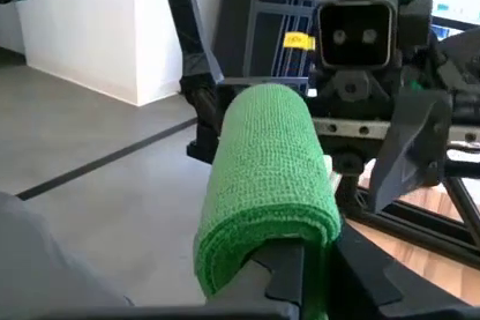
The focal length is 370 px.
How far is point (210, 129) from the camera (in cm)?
62.4
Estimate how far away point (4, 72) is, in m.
3.011
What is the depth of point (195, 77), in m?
0.567
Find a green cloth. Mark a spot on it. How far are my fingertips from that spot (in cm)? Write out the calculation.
Where the fingertips would meet: pixel (314, 227), depth: about 10.9 cm
Green cloth: pixel (269, 202), depth: about 8.5 cm
Ahead = object depth - fingertip depth = 8.5 - 10.9 = -2.4 cm
Right of the fingertips: about -1.2 cm
Down from the fingertips: about -1.0 cm
Distance = sqrt(ahead^2 + right^2 + down^2) = sqrt((-2.4)^2 + (-1.2)^2 + (-1.0)^2) = 2.9 cm
